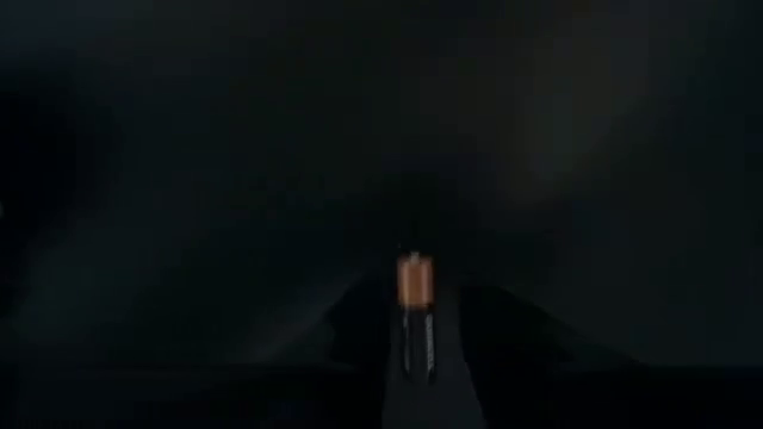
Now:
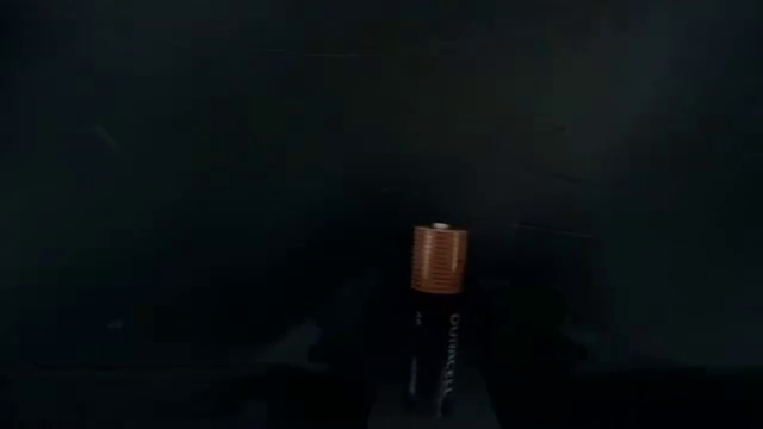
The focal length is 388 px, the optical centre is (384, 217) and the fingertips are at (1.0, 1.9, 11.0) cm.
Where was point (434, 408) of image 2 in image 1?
[424, 379]
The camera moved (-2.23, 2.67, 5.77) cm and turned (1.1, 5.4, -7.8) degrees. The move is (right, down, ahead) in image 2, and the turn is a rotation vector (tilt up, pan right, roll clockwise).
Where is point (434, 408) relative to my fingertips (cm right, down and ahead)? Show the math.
In image 1: (424, 379)
Lens distortion: small
Without the rotation = (424, 379) rotated by (-1.1, -5.4, 7.8) degrees = (365, 389)
Shift in x = 365 - 434 = -69 px
Pixels from centre = 365 - 384 = -19 px
Depth = (focal length × move right - pixels from centre × move ahead) / shift = (388 × (-2.23) - (-19) × 5.77) / (-69) = (-865.24 - (-109.63)) / (-69) = -755.61 / (-69) = 11.0 cm
Right of the camera = (x - centre x) × depth / focal length = (434 - 384) × 11.0 / 388 = 1.4 cm
Down from the camera = (y - centre y) × depth / focal length = (408 - 217) × 11.0 / 388 = 5.4 cm
From the fingertips = (right, down, depth) - fingertips = (1.4, 5.4, 11.0) - (1.0, 1.9, 11.0) = (0.4, 3.5, 0.0) cm
Between the fingers? no
